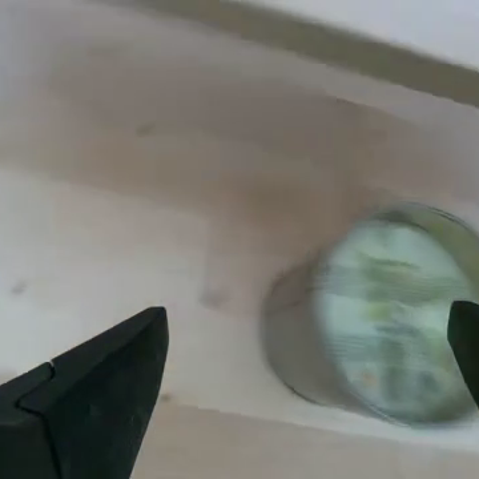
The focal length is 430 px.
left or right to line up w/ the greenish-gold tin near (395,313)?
right

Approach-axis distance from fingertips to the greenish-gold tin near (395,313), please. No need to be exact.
0.05 m

